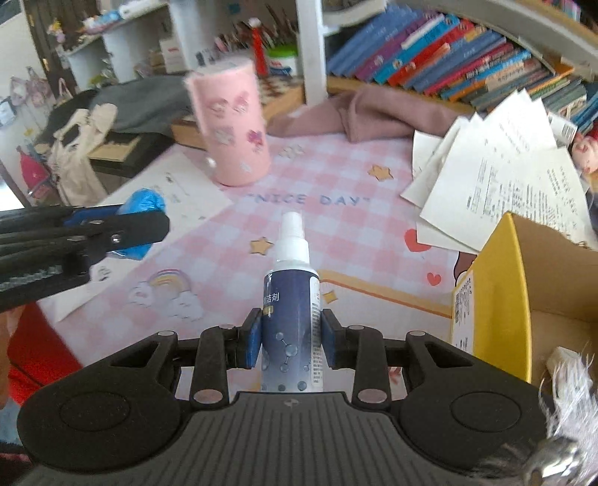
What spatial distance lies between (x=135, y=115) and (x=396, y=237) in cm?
59.8

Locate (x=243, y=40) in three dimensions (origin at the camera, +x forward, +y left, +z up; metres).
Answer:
(0.613, 0.128, 0.581)

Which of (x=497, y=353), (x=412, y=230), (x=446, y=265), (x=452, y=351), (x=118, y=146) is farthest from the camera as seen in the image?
(x=118, y=146)

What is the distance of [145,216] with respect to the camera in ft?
0.430

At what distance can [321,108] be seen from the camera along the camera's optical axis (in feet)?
1.571

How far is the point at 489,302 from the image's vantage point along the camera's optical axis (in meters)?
0.164

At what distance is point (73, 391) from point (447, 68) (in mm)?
648

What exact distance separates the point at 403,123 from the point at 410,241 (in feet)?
0.788

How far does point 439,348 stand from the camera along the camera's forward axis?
7.6 cm

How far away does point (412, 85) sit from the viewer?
47.3cm

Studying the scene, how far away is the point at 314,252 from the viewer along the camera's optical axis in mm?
302

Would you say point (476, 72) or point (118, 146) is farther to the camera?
point (118, 146)

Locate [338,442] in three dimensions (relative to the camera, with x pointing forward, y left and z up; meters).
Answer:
(0.043, -0.009, -0.036)

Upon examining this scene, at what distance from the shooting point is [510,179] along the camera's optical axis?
329 millimetres

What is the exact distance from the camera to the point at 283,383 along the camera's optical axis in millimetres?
110

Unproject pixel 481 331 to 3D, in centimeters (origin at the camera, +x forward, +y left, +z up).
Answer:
(16.4, -14.2, -6.1)

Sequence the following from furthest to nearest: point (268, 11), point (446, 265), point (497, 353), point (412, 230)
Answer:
point (268, 11) → point (412, 230) → point (446, 265) → point (497, 353)

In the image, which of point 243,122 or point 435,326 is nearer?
point 435,326

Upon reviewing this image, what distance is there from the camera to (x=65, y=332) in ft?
0.851

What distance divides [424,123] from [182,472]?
49.2 cm

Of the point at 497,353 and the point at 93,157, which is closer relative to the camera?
the point at 497,353

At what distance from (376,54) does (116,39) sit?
0.931 metres

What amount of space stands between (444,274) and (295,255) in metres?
0.205
